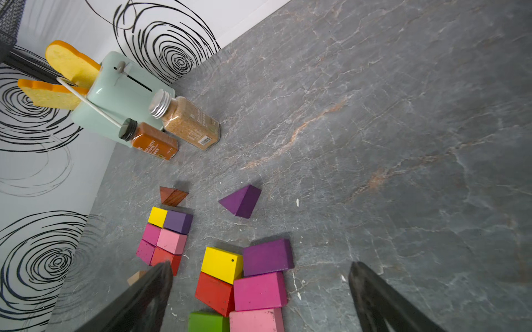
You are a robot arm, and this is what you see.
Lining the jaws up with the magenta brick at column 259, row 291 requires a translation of 0.2 cm to the left and 11.5 cm down.
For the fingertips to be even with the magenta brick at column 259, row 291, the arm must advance 6.0 cm.
